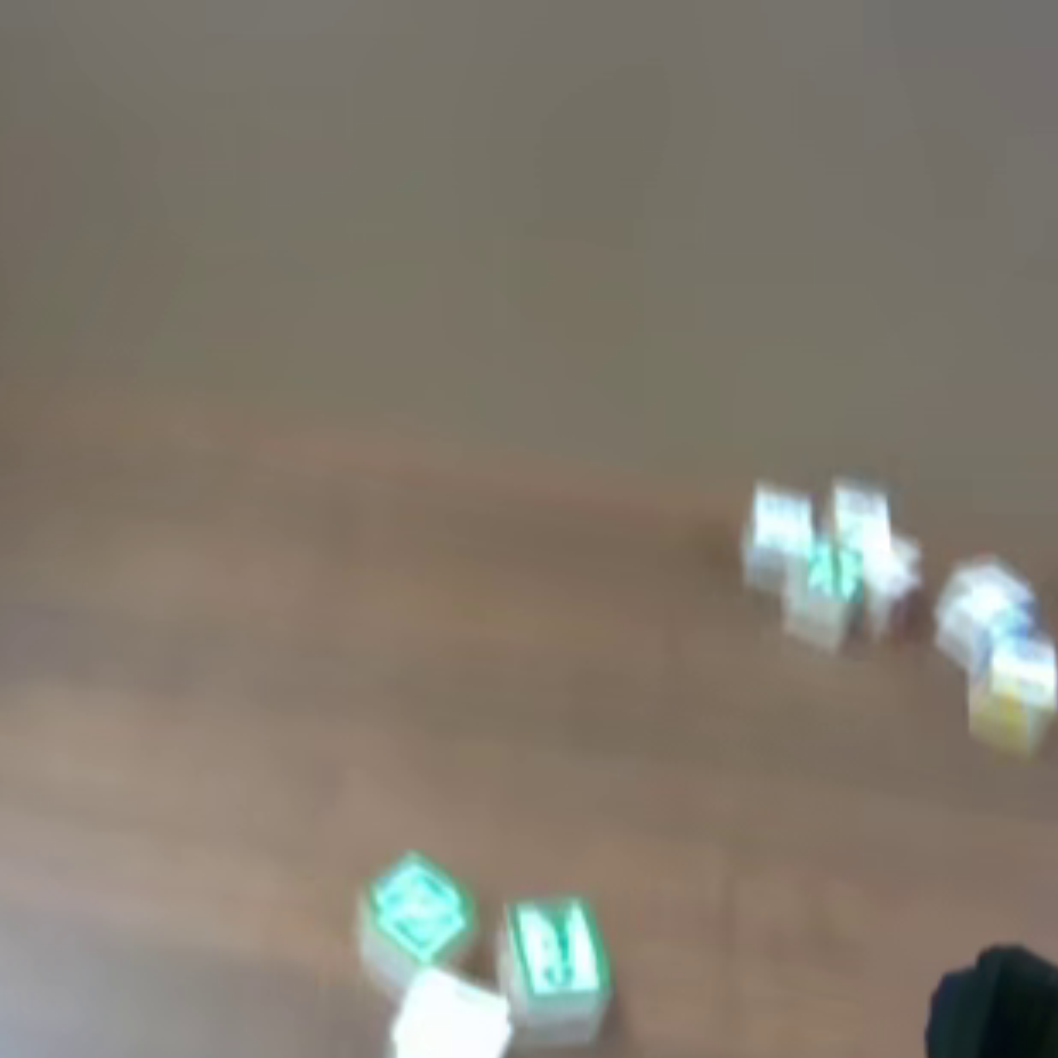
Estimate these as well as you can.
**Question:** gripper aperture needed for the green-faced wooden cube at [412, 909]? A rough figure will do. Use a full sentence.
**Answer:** Side to side, the width of the green-faced wooden cube at [412, 909] is about 4 centimeters.

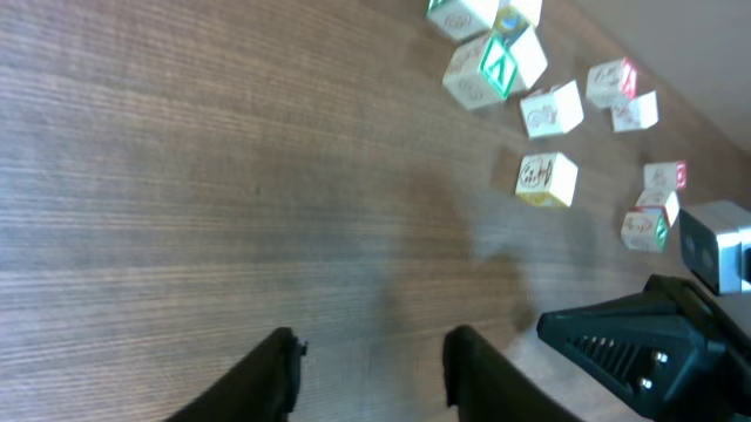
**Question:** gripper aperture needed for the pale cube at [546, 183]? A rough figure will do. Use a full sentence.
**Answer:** Side to side, the width of the pale cube at [546, 183] is about 4 centimeters.

